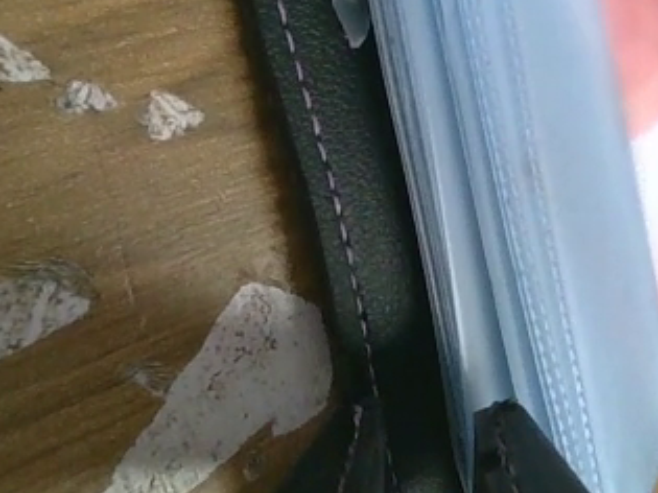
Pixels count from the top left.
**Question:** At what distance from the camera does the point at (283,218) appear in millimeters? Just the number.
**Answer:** 91

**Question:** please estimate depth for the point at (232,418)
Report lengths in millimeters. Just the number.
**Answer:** 91

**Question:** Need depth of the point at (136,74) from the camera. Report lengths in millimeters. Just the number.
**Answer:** 79

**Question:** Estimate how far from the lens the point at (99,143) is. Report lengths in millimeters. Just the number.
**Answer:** 78

